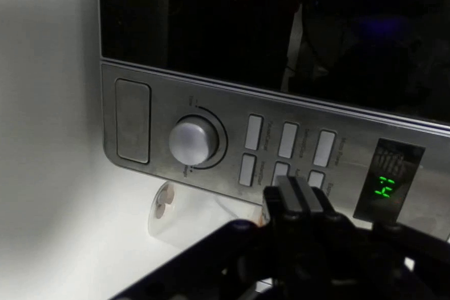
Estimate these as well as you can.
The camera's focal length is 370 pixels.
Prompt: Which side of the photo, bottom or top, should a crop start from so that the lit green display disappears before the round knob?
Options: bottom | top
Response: bottom

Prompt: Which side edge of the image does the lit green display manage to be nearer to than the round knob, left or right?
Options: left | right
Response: right

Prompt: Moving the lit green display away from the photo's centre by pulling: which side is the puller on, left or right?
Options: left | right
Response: right

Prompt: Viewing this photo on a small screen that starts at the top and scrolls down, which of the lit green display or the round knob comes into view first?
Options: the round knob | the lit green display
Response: the round knob

